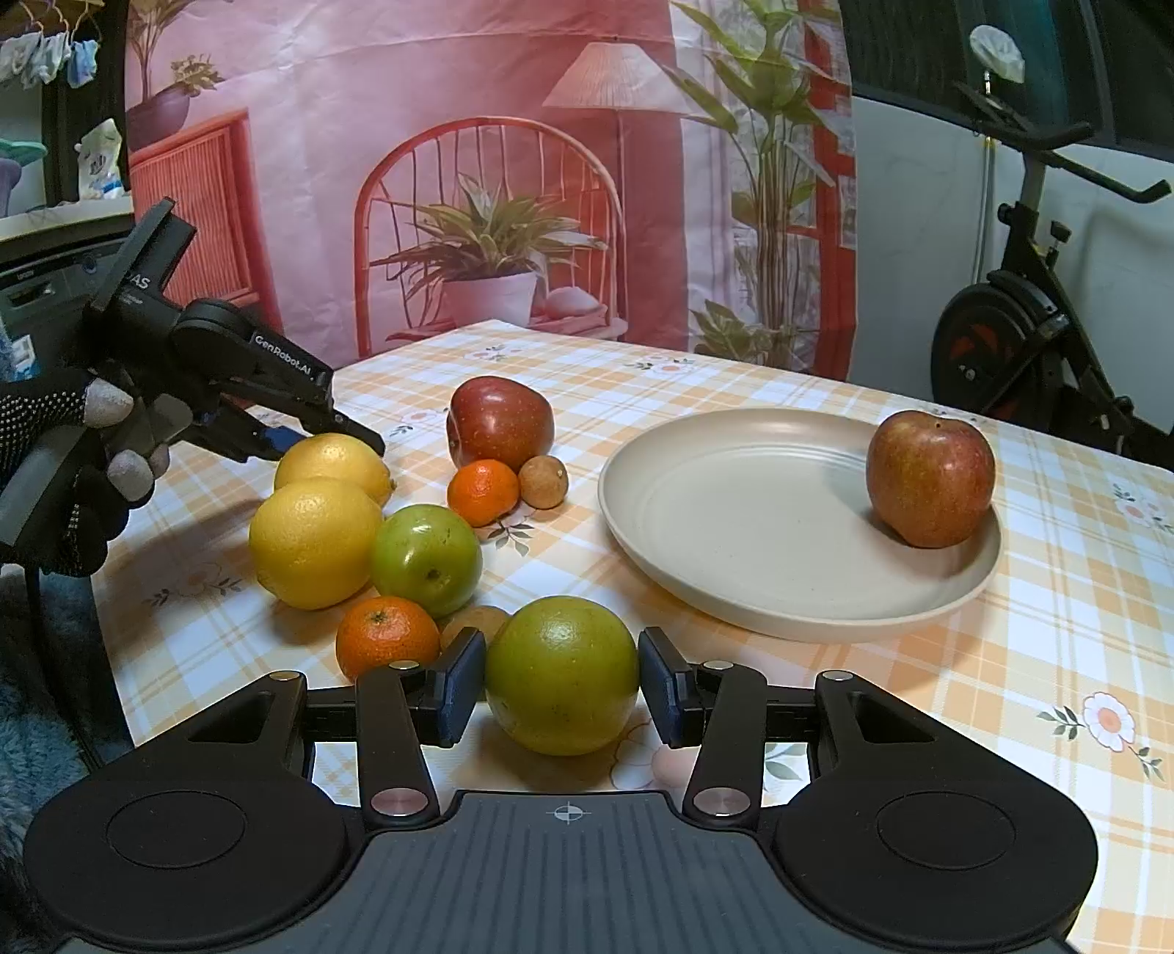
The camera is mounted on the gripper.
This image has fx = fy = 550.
| farthest of the green apple @ <425, 555> and the exercise bike @ <1012, 352> | the exercise bike |
| the cream plate @ <743, 511> depth estimate | 0.259 meters |
| the dark red apple @ <499, 419> physical width | 0.058 meters |
